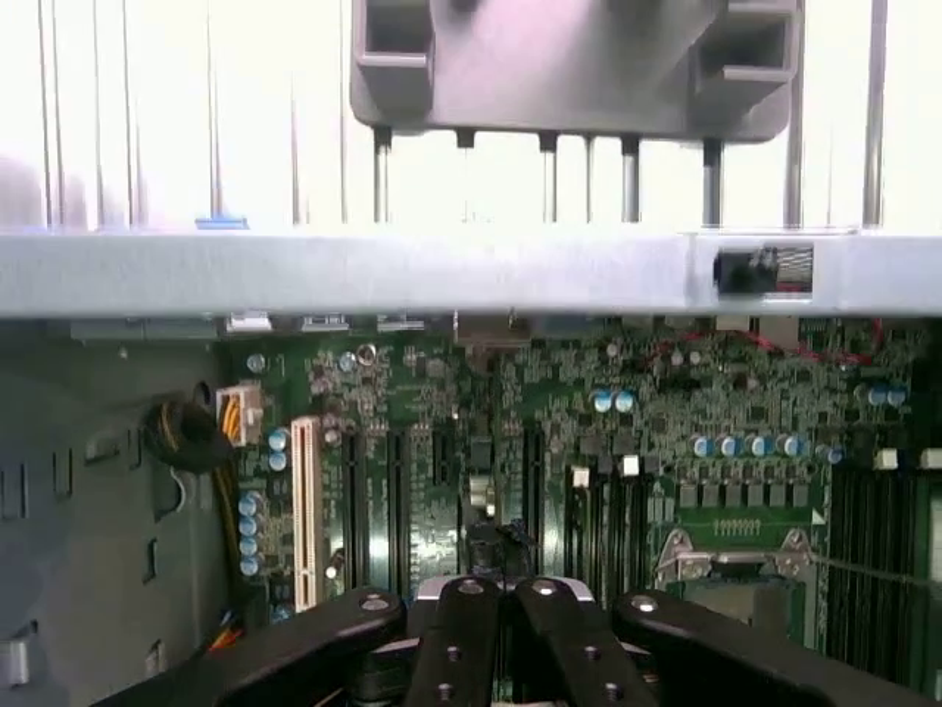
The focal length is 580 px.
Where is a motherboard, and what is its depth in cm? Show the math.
Pixel: (666, 452)
Endpoints: (241, 466), (894, 488)
Span in the image = √((894 - 241)² + (488 - 466)²) = 653 px
Real span ≈ 29.9 cm
Distance = focal length × real span / span in the image = 580 × 29.9 / 653 = 26.6 cm
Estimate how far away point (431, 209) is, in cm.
27.7
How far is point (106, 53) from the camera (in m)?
0.269
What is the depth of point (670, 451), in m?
0.266
